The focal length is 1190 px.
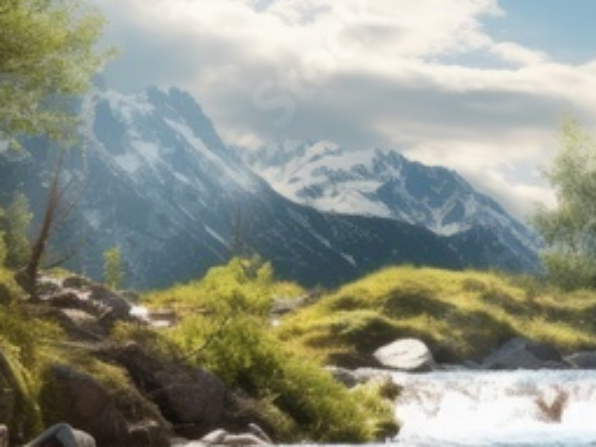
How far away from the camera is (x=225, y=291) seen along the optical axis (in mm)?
19496

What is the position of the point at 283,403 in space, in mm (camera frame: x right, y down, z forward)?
(-208, 2943, 19220)

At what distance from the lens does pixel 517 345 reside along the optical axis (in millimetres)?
37440

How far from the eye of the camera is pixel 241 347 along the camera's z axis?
1912 cm

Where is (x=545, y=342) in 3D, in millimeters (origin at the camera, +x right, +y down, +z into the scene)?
(8150, 3929, 38362)

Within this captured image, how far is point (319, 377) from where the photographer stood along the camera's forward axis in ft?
65.0

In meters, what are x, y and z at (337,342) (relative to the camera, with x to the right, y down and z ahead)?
(1.20, 3.52, 34.61)

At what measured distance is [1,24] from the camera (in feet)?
74.8

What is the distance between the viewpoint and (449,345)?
36.6 meters

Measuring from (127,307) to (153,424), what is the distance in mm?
9244

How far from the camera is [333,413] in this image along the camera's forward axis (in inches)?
765

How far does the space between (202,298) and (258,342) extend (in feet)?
4.02

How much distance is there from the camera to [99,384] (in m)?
15.9

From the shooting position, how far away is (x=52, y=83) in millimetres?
24034
